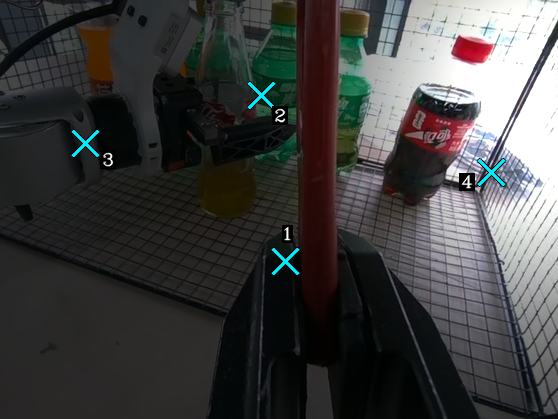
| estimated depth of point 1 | 7.4 centimeters |
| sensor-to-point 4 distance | 36.8 centimeters |
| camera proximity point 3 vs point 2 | point 3 |
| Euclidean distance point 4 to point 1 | 37.6 centimeters |
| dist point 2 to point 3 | 18.8 centimeters |
